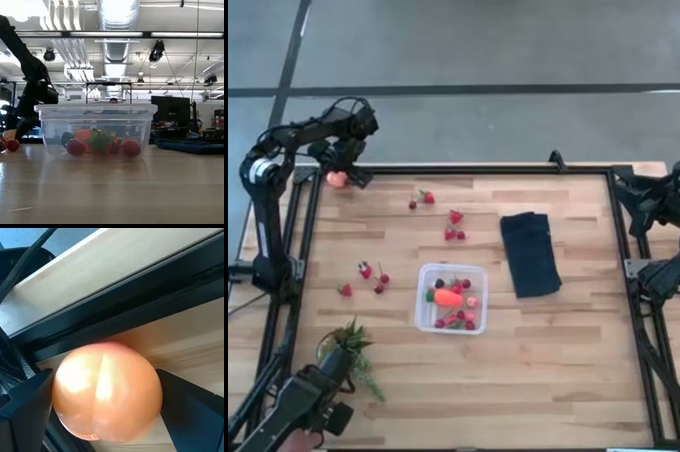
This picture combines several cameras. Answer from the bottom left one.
Question: Tell me how far into the scene the peach-orange ball at <106, 391> sits, measured from the camera.
Answer: 0.086 m

